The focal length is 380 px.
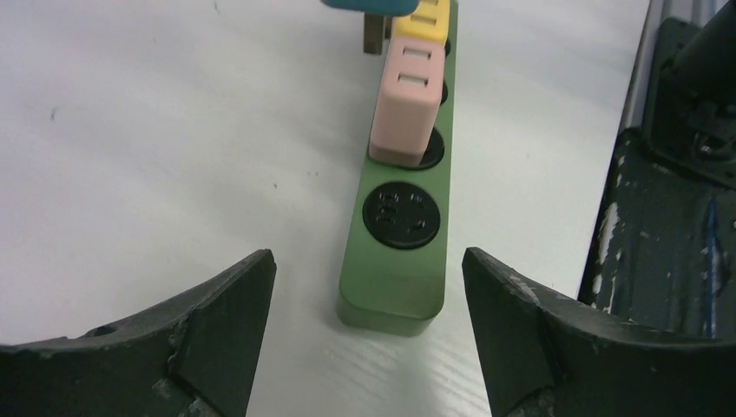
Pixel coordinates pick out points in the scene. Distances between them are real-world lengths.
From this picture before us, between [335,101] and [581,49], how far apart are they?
0.224 m

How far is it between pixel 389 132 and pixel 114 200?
0.147 m

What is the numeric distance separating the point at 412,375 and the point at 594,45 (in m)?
0.322

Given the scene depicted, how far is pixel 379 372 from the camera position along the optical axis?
167 mm

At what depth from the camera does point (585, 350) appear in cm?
6.5

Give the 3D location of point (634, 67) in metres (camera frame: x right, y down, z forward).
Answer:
(0.226, -0.124, 0.323)

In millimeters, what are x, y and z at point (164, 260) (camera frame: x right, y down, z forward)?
(-101, 24, 181)

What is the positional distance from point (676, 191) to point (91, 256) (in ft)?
1.126

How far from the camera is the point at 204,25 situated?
10.71 inches

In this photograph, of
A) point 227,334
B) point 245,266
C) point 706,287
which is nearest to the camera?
point 227,334

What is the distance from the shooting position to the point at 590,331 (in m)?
0.070

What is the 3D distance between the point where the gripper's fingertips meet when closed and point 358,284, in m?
0.016

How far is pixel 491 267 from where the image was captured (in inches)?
4.71

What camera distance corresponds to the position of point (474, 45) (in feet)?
0.990

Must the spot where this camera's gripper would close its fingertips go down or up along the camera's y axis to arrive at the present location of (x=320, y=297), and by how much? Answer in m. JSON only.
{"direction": "down", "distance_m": 0.024}

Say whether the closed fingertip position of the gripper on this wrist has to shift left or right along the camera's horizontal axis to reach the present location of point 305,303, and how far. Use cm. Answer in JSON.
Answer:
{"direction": "left", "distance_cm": 3.0}

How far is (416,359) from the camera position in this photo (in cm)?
17.2

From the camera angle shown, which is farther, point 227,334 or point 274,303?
point 274,303

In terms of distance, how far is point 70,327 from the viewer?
0.160 meters

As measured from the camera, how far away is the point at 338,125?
0.785 feet

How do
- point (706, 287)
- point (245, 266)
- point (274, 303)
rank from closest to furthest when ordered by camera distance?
point (245, 266) < point (274, 303) < point (706, 287)

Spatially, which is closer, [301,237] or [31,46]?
[301,237]

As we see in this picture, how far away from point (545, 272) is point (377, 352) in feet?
0.336

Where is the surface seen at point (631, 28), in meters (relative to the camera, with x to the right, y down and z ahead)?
(0.243, -0.171, 0.350)

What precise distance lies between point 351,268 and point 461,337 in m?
0.066

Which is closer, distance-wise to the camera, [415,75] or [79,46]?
[415,75]

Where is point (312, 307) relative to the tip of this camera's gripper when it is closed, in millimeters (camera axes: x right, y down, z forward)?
(-27, 28, 29)
